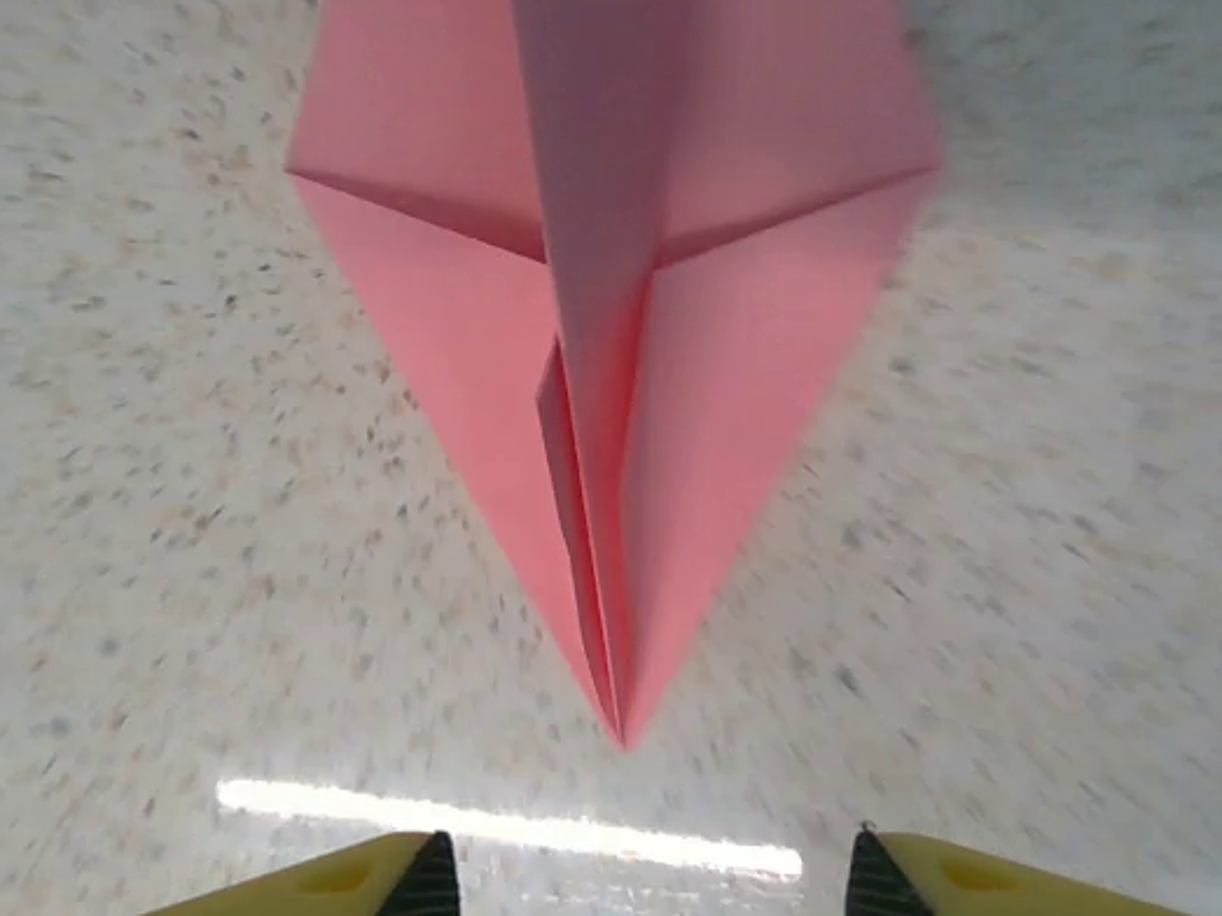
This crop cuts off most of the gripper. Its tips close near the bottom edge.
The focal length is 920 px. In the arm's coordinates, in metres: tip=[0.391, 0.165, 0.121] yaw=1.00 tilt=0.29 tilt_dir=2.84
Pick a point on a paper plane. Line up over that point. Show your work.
Paper plane: at (613, 321)
Spot straight below the gripper: (689, 610)
Offset right in the picture: about -0.014 m
Offset up in the picture: about 0.060 m
Picture right, in the arm's axes = (cos(yaw), sin(yaw)) = (cos(1.00), sin(1.00)) = (0.540, 0.841)
Picture up, in the arm's axes = (-sin(yaw), cos(yaw)) = (-0.841, 0.540)
Move = offset right * picture right + offset up * picture up = -0.014 * (0.540, 0.841) + 0.060 * (-0.841, 0.540) = (-0.058, 0.021) m
Goal = tip + move = (0.391, 0.165) + (-0.058, 0.021) = (0.333, 0.186) m
Distance to move = sqrt((-0.058)^2 + 0.021^2) = 0.062 m
Already lined up (within 0.02 m)? 0.062 >= 0.02, so no
